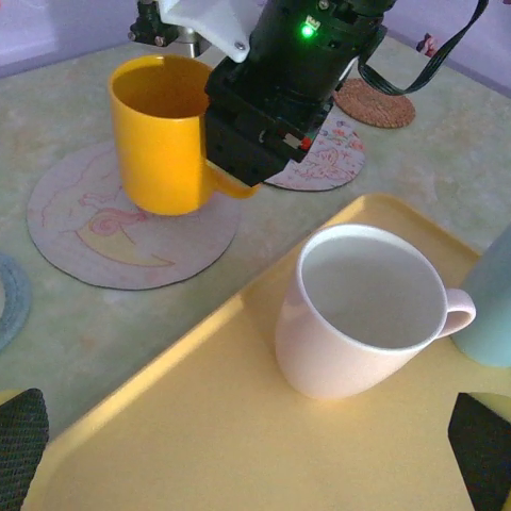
the yellow tray seen at [220, 426] to the yellow cup seen at [157, 138] straight line - 186 mm
object width the pink cup seen at [369, 309] - 105 mm
the yellow cup seen at [157, 138] z distance from camera - 268 mm
true distance the pink cup seen at [369, 309] to the round moon-print coaster seen at [130, 240] - 193 mm
